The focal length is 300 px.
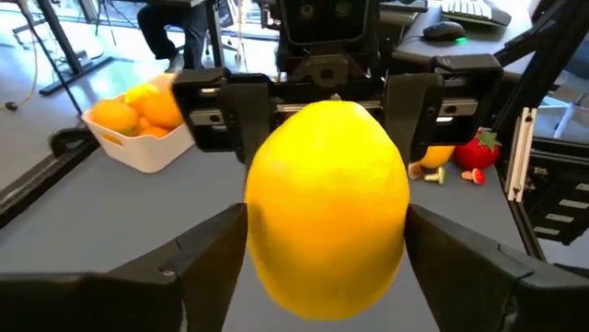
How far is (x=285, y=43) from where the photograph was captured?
16.8 centimetres

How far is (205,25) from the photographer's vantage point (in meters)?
2.38

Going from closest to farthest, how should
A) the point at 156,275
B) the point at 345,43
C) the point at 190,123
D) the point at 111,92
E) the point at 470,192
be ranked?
the point at 156,275
the point at 345,43
the point at 190,123
the point at 470,192
the point at 111,92

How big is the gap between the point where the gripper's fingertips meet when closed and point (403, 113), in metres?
0.07

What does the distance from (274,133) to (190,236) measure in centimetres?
4.6

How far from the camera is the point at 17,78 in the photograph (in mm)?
2490

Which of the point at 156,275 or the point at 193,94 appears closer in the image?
the point at 156,275

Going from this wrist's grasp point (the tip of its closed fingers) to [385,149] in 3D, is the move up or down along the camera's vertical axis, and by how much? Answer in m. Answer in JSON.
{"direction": "up", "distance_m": 0.025}

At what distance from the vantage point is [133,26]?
3.23 metres

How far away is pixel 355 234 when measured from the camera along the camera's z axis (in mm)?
92

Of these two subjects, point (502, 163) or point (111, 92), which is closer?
point (502, 163)

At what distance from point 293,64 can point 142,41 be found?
11.926 feet

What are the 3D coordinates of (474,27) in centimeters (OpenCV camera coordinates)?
(52.1, -41.7, 86.8)

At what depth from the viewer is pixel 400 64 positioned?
2.539 feet

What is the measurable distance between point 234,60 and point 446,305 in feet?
9.48

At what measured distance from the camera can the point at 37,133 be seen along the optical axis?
195.5 cm

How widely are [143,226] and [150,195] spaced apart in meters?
0.06

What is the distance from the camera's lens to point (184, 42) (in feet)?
7.91

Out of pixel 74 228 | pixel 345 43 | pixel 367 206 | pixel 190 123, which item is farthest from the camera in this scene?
pixel 74 228

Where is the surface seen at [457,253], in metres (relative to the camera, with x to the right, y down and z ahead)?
(0.040, 0.021, 0.073)

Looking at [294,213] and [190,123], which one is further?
[190,123]

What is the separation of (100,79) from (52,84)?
0.34 metres

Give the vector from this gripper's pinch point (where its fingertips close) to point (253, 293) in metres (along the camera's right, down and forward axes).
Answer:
(-0.062, 0.127, 0.241)

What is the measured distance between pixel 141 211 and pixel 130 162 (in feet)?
0.34

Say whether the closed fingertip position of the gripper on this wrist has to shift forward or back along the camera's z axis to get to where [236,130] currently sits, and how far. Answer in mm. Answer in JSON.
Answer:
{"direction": "forward", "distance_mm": 56}

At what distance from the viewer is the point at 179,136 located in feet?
1.67

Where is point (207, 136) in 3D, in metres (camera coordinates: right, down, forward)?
(-0.060, -0.022, 0.199)
